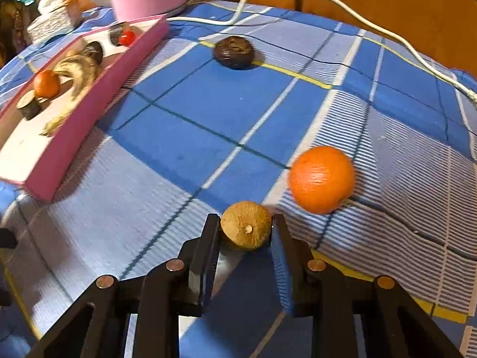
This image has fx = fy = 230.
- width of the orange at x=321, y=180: 1.5 in
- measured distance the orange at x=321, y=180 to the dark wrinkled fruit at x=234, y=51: 6.5 in
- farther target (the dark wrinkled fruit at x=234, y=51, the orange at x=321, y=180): the dark wrinkled fruit
